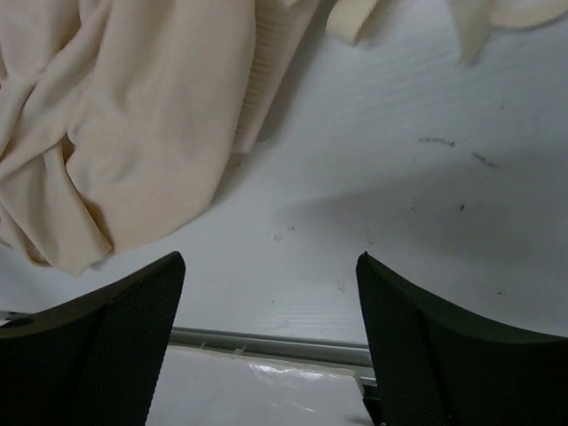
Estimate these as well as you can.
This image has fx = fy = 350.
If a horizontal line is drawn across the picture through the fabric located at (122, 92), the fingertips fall below it.
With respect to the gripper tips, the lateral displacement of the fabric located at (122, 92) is 0.086 meters left.
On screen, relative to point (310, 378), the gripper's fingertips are higher.
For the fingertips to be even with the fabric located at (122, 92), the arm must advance 0.096 meters.
